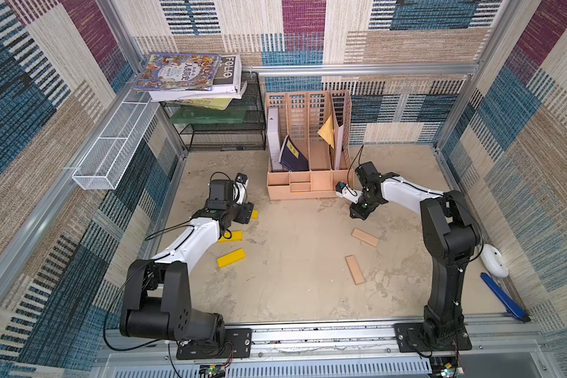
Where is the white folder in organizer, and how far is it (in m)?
(273, 128), 1.002 m
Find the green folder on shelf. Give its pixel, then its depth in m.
(235, 114), 1.060 m
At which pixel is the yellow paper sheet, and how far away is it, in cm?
(327, 131), 92.3 cm
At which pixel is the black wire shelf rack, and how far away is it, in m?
(239, 123), 0.959 m
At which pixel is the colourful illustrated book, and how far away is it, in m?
(168, 74), 0.819 m
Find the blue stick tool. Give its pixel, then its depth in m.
(495, 290), 0.839 m
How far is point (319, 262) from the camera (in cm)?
89.4
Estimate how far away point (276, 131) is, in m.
0.986
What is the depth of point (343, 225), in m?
0.985
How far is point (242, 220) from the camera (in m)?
0.833
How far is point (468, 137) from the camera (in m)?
1.059
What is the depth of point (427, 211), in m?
0.551
